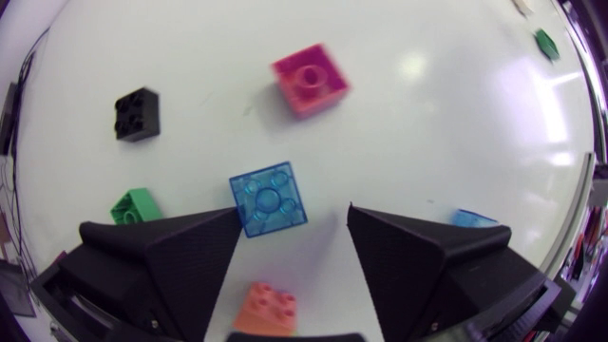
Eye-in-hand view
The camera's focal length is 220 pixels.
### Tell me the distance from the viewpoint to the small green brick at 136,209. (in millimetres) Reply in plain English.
The distance from the camera to the small green brick at 136,209 is 113 mm.

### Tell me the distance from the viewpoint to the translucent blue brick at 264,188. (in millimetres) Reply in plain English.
The distance from the camera to the translucent blue brick at 264,188 is 107 mm.

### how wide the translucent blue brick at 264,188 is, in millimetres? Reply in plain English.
The translucent blue brick at 264,188 is roughly 31 mm across.

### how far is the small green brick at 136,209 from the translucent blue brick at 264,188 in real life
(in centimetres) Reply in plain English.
Straight-line distance, the translucent blue brick at 264,188 to the small green brick at 136,209: 9.3 cm.

